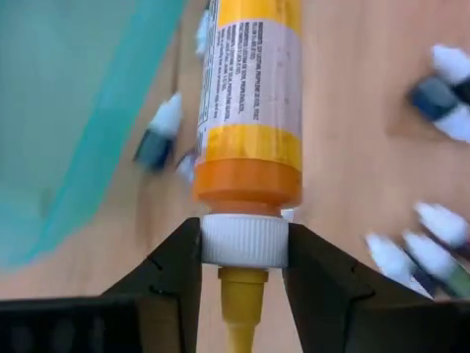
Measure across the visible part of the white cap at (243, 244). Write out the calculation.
Actual size ~ 1.4 cm
Endpoints: (243, 266), (245, 214)
Size in pixels = sqrt((245 - 243)**2 + (266 - 214)**2) = 52 px
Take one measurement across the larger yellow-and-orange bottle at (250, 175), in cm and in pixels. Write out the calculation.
Actual size ~ 3.2 cm
Endpoints: (195, 175), (301, 175)
Size in pixels = 301 - 195 = 106 px
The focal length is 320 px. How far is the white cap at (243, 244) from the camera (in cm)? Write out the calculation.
Distance from the camera = focal length * actual size / size in pixels = 320 * 1.4 / 52 = 8.6 cm
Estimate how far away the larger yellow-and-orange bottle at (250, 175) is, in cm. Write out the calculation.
Distance from the camera = focal length * actual size / size in pixels = 320 * 3.2 / 106 = 9.7 cm
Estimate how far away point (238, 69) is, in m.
0.10
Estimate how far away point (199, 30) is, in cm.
19.1
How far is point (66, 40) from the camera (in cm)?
20.9
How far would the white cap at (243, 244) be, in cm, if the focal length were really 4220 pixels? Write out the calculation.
Distance from the camera = focal length * actual size / size in pixels = 4220 * 1.4 / 52 = 113.6 cm
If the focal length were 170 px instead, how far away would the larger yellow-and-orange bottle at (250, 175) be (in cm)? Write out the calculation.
Distance from the camera = focal length * actual size / size in pixels = 170 * 3.2 / 106 = 5.1 cm
